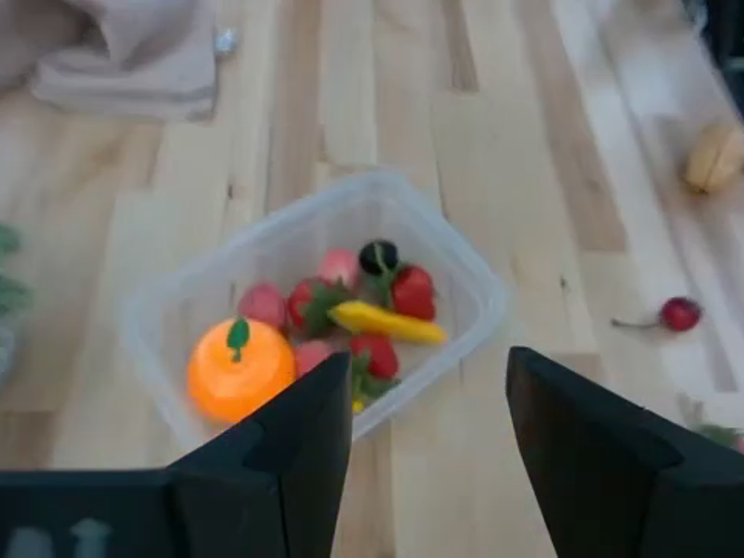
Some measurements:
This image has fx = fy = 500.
Operator: Give the along-axis distance from the fingertip plane to the green leaf located at <239, 334>. (Unit: cm) Digits only.
Robot: 12.4
Operator: Should the TCP slide left or right to align with the green leaf located at <239, 334>?
Robot: left
